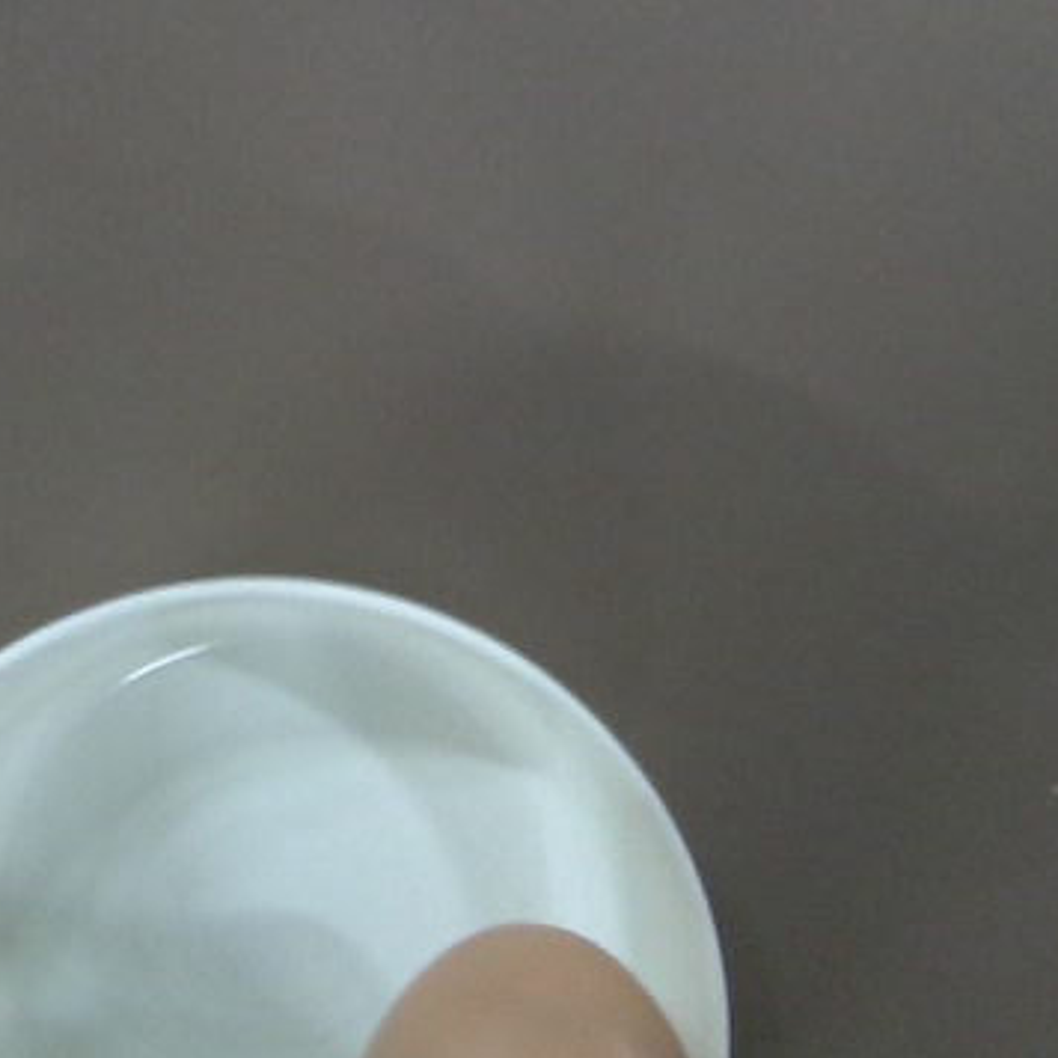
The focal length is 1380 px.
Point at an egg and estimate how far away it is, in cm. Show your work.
Location: (524, 1023)
Edge pixels: (381, 1019), (667, 1019)
Apparent size = 667 - 381 = 286 px
Actual size: about 3.2 cm
Distance from the camera = focal length * actual size / apparent size = 1380 * 3.2 / 286 = 15.4 cm
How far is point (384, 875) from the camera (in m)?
0.212
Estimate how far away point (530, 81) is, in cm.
21.1
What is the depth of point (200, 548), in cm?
21.3
